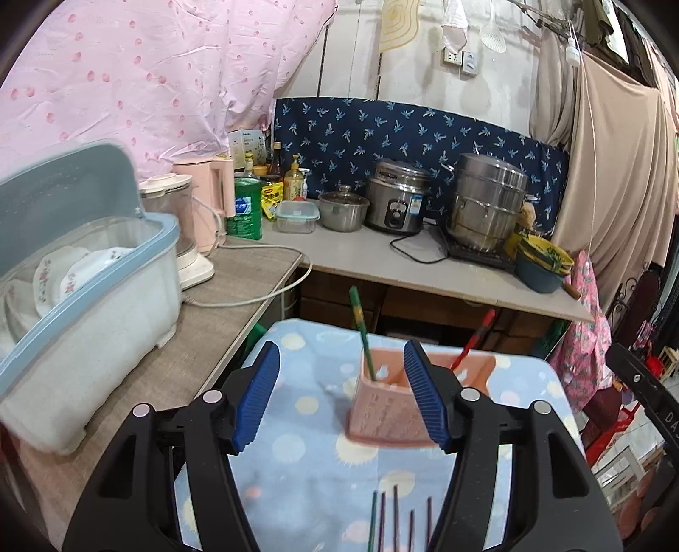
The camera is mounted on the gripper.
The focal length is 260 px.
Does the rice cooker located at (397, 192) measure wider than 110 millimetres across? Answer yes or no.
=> yes
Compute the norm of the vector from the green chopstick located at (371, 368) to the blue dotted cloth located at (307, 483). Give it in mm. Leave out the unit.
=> 183
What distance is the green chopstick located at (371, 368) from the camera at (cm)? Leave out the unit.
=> 29.5
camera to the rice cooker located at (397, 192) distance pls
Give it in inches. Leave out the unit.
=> 34.2
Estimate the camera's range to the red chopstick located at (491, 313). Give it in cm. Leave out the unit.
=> 29.0
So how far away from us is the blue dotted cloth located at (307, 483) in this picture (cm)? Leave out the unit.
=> 25.8
